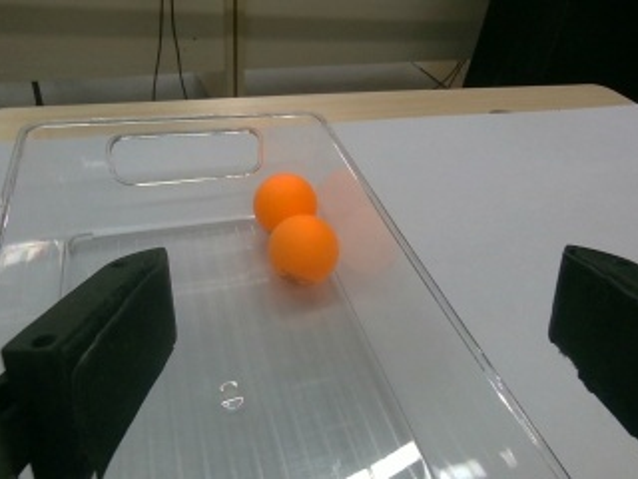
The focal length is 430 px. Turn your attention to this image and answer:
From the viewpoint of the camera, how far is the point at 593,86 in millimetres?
621

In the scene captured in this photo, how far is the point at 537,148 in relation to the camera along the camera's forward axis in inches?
16.72

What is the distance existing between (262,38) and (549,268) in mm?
1364

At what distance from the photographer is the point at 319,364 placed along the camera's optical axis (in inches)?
8.79

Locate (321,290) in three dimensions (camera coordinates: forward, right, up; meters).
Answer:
(0.258, 0.002, -0.030)

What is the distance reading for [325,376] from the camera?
21.9cm

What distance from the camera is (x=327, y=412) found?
20.5 centimetres

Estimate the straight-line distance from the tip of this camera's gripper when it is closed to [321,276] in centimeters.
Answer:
12.8

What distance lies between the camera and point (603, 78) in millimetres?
1179

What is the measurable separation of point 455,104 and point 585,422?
1.289ft

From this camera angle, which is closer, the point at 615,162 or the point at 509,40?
the point at 615,162

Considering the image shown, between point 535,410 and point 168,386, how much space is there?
7.26 inches

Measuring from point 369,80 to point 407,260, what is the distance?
5.405ft

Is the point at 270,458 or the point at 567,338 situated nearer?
the point at 567,338

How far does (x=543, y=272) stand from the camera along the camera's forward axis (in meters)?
0.297

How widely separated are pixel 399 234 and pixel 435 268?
0.361ft

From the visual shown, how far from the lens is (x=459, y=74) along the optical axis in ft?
5.743

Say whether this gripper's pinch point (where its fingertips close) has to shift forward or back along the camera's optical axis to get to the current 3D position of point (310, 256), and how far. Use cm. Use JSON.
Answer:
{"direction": "forward", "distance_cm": 11.9}

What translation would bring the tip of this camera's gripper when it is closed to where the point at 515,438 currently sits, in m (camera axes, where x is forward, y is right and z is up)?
(0.020, 0.051, -0.054)

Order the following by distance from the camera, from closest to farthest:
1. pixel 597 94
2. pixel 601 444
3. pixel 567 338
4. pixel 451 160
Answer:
pixel 567 338, pixel 601 444, pixel 451 160, pixel 597 94

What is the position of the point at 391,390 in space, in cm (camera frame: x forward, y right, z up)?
(21.7, 3.7, -7.6)

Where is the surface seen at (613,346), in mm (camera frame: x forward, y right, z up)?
(76, 52, -19)

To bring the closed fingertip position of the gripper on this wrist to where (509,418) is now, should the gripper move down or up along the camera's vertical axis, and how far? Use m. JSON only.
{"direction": "down", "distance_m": 0.048}

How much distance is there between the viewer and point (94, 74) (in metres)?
1.316

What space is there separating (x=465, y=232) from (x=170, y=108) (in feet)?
1.008

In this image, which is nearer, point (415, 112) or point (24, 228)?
point (24, 228)

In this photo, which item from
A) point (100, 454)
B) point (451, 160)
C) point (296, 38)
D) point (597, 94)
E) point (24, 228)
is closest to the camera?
point (100, 454)
